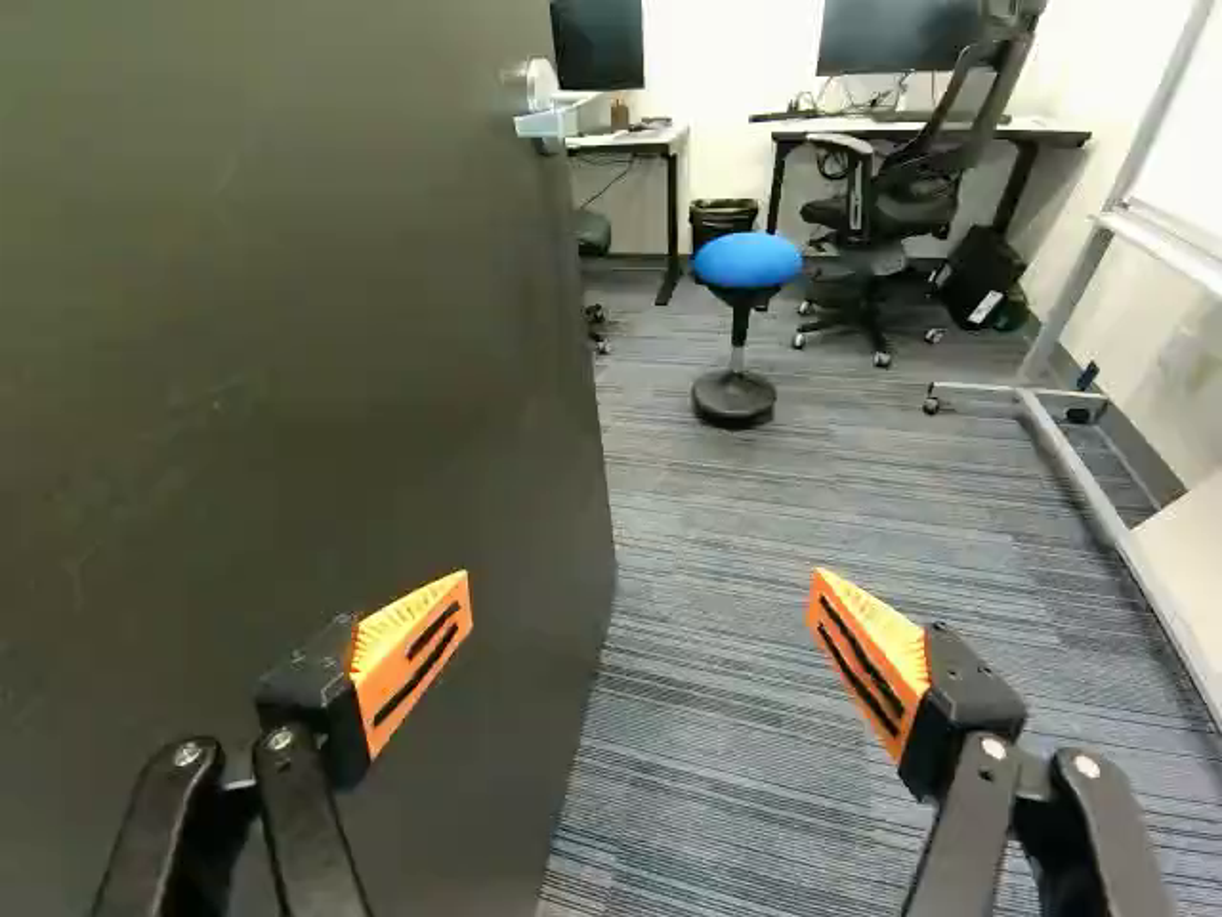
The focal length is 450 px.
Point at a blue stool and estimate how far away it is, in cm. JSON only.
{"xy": [745, 268], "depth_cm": 129.8}
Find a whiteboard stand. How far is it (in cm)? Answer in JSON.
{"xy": [1142, 228], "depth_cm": 105.7}
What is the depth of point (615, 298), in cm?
264.9
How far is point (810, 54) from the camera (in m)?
2.063
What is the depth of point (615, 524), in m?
1.366
